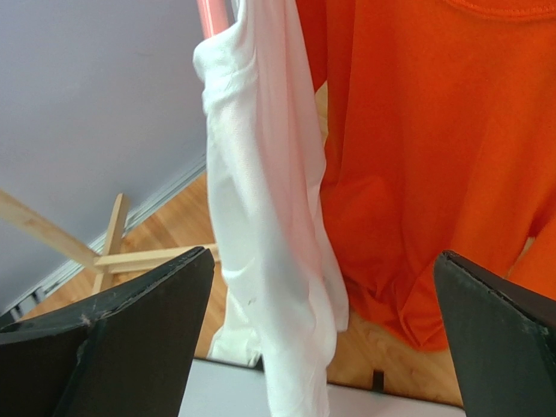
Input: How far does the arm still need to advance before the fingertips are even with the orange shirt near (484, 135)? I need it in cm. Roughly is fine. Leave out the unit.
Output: 14
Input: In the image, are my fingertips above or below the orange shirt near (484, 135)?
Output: below
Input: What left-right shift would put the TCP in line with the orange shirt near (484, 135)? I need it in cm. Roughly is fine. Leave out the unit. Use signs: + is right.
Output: 12
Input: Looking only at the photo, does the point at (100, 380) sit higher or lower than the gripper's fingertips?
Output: lower
